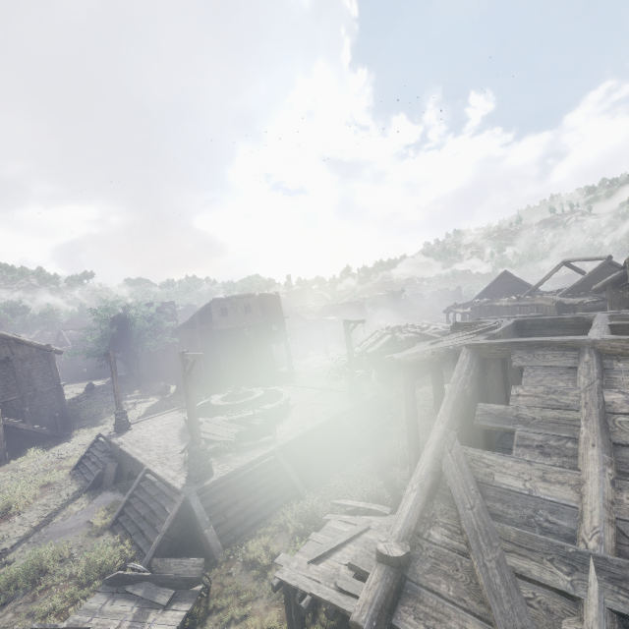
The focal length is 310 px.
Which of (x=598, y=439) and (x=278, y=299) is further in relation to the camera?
(x=278, y=299)

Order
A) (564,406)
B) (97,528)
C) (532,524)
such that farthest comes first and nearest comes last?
1. (97,528)
2. (564,406)
3. (532,524)

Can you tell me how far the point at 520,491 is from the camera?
5.16 metres

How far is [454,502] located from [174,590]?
7481 mm

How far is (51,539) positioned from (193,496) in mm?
6352

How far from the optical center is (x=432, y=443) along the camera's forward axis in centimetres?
655

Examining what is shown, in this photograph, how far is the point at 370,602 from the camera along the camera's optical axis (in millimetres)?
4676

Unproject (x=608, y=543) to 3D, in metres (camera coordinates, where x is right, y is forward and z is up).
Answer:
(3.86, 4.12, -3.01)

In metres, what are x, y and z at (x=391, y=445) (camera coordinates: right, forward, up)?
(3.59, 14.63, -6.10)

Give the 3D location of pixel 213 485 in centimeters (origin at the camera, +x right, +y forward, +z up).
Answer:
(-361, 1126, -610)

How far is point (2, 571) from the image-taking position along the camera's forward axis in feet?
34.3

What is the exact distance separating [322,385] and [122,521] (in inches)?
756

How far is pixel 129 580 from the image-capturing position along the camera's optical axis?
8328mm

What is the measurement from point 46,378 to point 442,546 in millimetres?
31373

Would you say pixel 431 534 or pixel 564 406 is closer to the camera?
pixel 431 534

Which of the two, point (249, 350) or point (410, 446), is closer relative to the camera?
point (410, 446)

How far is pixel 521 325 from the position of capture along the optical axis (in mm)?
11562

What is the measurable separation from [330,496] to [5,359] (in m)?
26.1

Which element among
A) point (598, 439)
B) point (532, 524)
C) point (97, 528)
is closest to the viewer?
point (532, 524)

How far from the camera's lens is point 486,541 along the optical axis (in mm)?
4719

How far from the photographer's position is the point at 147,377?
44.8 metres

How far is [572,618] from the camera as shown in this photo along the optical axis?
12.2ft

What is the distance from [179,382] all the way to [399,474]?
27657 mm
